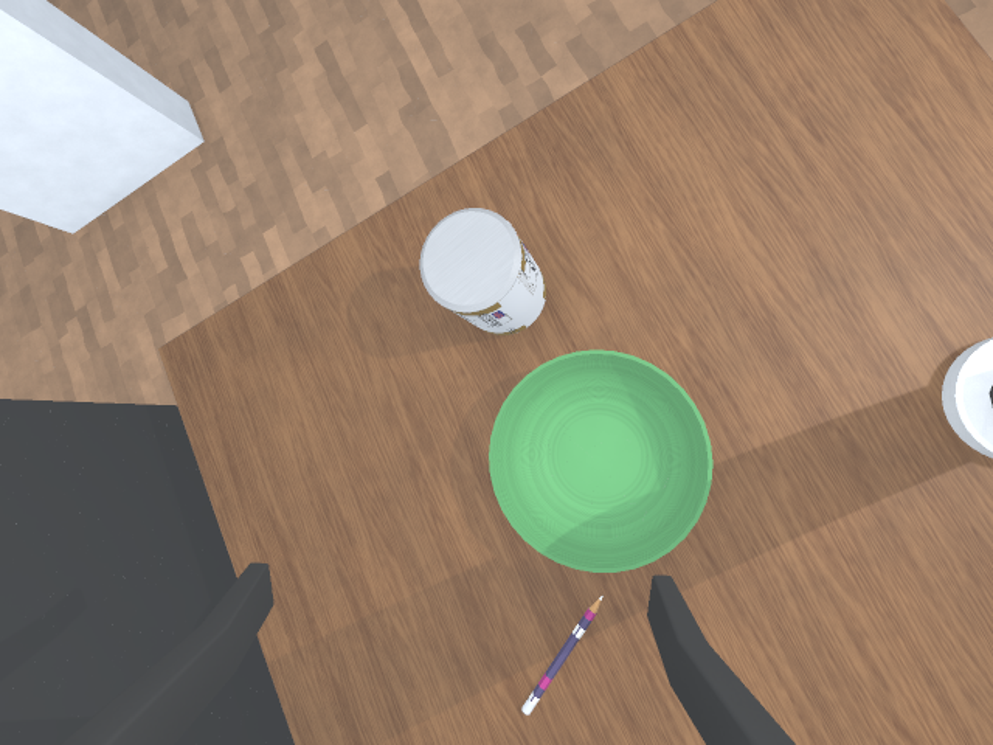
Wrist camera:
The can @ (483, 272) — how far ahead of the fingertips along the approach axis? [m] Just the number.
0.244

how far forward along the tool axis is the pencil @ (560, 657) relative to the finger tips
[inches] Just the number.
8.3

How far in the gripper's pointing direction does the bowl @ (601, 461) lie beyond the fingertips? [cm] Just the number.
26.9

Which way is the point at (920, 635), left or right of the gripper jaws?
right

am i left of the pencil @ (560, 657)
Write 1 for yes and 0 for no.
1

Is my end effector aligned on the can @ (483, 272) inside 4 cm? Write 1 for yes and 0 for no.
0

